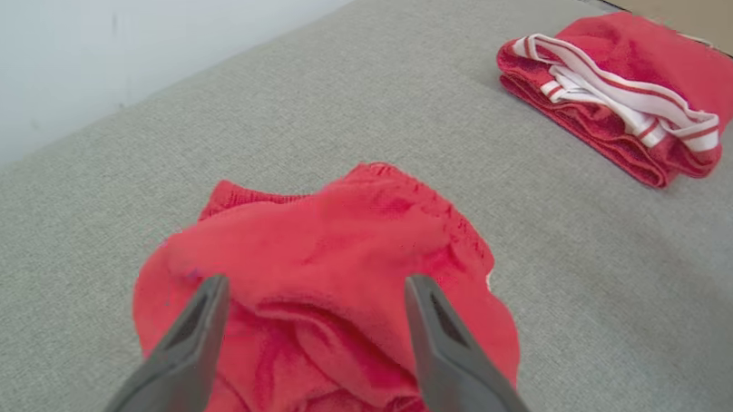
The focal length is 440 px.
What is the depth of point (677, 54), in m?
0.323
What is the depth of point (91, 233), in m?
0.261
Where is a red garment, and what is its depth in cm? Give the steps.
Location: (625, 81)
Opposite edges: (544, 35), (718, 140)
Apparent size = √((718 − 544)² + (140 − 35)²) = 203 px
Real size ≈ 12.9 cm
Distance from the camera = focal length × real size ÷ apparent size = 440 × 12.9 ÷ 203 = 28.0 cm
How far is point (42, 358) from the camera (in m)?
0.212
